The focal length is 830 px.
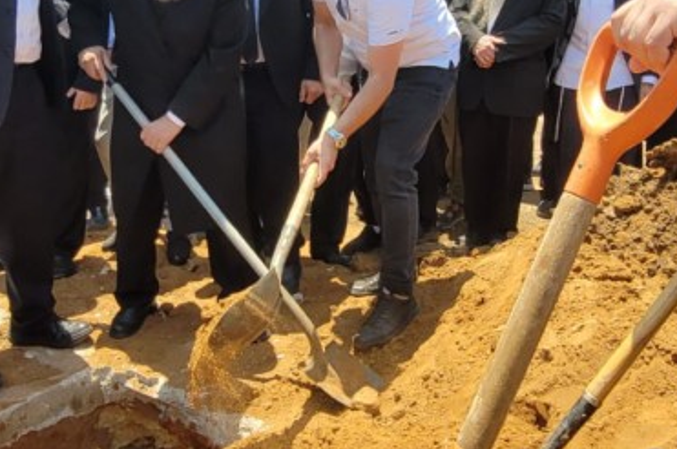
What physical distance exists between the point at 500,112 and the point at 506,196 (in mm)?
544

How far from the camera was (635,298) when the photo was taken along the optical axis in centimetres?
362

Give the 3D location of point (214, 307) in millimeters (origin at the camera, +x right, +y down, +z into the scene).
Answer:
(-674, 444, 4489)

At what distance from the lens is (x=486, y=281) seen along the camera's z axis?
4318 mm

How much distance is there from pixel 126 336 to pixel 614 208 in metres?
2.51

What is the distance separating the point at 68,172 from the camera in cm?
394

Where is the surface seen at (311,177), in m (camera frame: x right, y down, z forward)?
(-0.13, -0.21, 3.70)

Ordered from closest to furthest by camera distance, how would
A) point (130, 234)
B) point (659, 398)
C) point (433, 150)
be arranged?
point (659, 398) < point (130, 234) < point (433, 150)

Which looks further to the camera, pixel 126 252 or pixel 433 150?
pixel 433 150

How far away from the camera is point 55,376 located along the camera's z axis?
3.74 meters

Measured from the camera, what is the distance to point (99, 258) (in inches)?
213

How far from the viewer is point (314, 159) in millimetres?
3788

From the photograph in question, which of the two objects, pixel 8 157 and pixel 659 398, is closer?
pixel 659 398

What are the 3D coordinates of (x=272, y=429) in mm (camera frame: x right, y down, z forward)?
(-270, 824, 3401)

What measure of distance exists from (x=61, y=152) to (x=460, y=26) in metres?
2.87

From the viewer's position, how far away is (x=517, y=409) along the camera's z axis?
3048 millimetres

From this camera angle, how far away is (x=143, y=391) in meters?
3.75

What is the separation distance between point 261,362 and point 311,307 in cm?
77

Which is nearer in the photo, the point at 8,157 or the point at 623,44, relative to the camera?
the point at 623,44

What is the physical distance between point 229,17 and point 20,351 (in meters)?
1.92

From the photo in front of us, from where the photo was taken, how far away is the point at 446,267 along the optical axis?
4769mm

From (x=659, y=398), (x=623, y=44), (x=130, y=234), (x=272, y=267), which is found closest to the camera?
(x=623, y=44)

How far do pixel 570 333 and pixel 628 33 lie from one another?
6.70 feet
